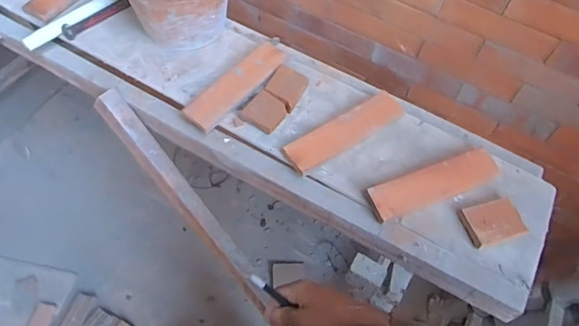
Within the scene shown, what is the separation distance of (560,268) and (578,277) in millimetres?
50

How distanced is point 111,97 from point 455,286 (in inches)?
25.67

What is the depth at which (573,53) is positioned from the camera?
80.5 cm

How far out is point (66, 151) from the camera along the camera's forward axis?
179.5 cm

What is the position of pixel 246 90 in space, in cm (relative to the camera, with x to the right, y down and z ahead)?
(-7.5, -12.7, 73.5)

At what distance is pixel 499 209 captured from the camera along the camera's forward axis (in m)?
0.649

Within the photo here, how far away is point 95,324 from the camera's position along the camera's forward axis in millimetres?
1419

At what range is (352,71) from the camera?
114.9 cm

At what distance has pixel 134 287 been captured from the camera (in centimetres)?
150.3

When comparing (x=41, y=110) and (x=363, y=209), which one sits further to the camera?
(x=41, y=110)

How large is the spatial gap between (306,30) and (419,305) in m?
1.112

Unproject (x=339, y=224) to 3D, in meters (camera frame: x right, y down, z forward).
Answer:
(0.081, 0.098, 0.668)

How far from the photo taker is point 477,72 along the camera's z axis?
94.3 centimetres

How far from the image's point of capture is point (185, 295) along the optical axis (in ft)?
4.930

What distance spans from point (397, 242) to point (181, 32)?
0.520 m

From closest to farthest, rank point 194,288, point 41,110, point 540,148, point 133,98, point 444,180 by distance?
point 444,180, point 133,98, point 540,148, point 194,288, point 41,110

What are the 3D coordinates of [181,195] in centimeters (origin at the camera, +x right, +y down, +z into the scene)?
(-21.0, 6.4, 81.4)

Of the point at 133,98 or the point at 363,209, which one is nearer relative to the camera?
the point at 363,209

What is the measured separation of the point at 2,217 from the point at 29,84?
0.740m

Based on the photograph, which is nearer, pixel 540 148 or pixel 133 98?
pixel 133 98

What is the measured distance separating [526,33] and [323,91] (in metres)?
0.428

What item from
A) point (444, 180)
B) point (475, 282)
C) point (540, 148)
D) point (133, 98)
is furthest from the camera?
point (540, 148)

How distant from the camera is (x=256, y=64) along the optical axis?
0.766m
